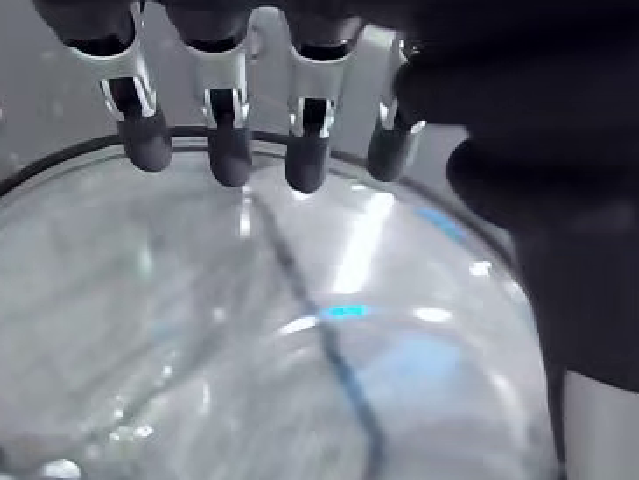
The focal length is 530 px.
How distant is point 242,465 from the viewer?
273mm

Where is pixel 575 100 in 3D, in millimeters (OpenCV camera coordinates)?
(25, -14, 52)

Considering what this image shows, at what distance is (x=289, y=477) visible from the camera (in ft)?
0.885

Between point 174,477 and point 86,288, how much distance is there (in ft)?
0.367

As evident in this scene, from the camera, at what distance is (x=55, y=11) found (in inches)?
3.35

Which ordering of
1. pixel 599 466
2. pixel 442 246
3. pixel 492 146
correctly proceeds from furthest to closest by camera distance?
pixel 442 246 → pixel 599 466 → pixel 492 146

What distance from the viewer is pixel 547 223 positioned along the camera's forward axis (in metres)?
0.064

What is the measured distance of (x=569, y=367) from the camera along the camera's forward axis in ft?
0.271

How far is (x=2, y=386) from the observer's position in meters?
0.255

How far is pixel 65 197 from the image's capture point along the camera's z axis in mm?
219

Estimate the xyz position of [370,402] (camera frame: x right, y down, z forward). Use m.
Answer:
(0.023, 0.079, 0.251)

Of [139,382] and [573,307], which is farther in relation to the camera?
[139,382]

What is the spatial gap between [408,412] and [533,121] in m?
0.216

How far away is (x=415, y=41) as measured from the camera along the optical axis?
0.066 meters

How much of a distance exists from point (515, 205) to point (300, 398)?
0.214 meters

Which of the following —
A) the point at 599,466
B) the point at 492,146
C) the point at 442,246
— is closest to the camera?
the point at 492,146

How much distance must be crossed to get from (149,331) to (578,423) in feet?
0.697

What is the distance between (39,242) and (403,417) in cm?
18.3

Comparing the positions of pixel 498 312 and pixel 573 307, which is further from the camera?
pixel 498 312

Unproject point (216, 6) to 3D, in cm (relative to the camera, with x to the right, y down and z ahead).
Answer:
(-1.5, -3.3, 7.6)

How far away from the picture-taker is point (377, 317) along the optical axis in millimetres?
242

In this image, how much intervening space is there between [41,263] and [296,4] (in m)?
0.208
